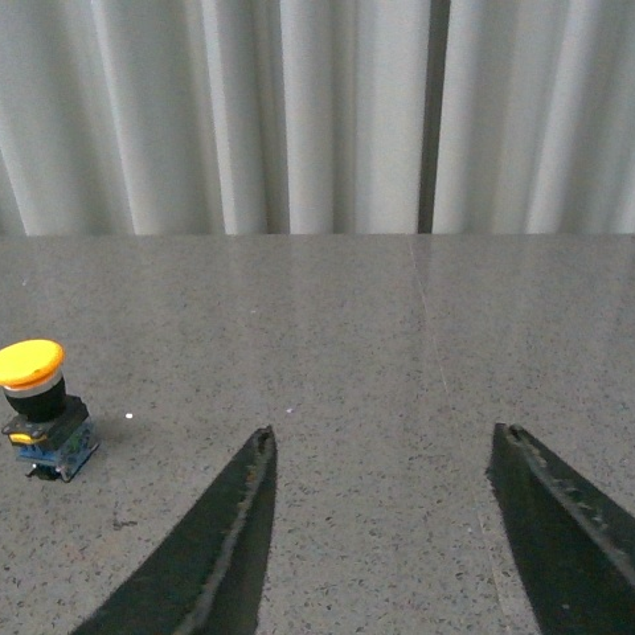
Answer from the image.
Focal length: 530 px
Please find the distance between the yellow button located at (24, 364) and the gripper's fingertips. Roughly 24.4 cm.
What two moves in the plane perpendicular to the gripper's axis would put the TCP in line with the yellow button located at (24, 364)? Left: 16.7 cm, down: 8.8 cm.
